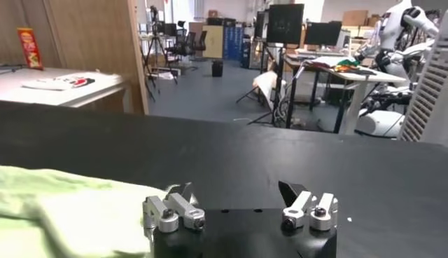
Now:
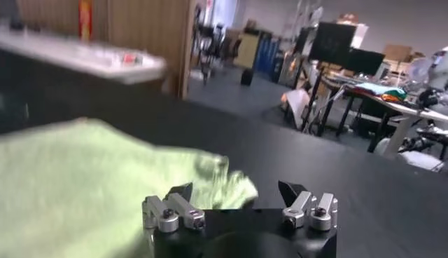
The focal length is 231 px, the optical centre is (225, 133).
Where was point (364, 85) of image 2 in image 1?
[320, 59]
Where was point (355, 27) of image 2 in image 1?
[302, 5]
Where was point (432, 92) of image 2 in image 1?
[384, 54]
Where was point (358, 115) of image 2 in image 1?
[327, 86]
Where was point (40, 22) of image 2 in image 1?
out of view
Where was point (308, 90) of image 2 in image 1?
[276, 71]
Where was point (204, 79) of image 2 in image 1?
[175, 78]
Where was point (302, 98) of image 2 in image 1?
[272, 80]
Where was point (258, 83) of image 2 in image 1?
[229, 71]
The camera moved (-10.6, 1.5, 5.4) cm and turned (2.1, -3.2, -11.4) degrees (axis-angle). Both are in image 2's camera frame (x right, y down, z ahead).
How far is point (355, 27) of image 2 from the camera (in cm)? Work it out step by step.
Match in image 1: (302, 5)
Lens distortion: small
Corrected for the turn = (302, 5) rotated by (-2.1, 3.2, 11.4) degrees = (338, 32)
Shift in x = 338 − 355 = -17 px
Pixels from centre = 338 − 225 = 113 px
Depth = (focal length × move right − pixels from centre × move ahead) ÷ shift = (231 × (-10.6) − 113 × 5.4) ÷ (-17) = (-2448.6 − 610.2) ÷ (-17) = -3058.8 ÷ (-17) = 179.9 cm
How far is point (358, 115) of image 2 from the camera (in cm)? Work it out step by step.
Match in image 1: (327, 86)
Lens distortion: small
Corrected for the turn = (327, 86) rotated by (-2.1, 3.2, 11.4) degrees = (349, 116)
Shift in x = 349 − 358 = -9 px, too small to triangulate
Depth ≈ 347.0 cm
